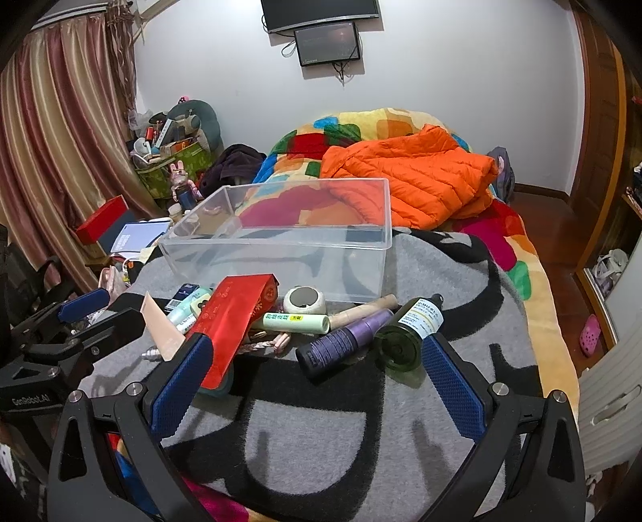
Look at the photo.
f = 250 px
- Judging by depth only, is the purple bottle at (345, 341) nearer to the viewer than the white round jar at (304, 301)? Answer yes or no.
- yes
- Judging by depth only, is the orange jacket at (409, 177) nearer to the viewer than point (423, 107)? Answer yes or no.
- yes
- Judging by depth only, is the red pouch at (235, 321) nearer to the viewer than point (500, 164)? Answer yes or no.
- yes
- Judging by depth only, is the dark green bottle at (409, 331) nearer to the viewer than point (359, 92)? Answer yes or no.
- yes
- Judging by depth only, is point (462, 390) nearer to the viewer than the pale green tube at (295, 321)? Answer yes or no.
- yes
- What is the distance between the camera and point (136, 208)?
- Roughly 1528 millimetres from the viewpoint.
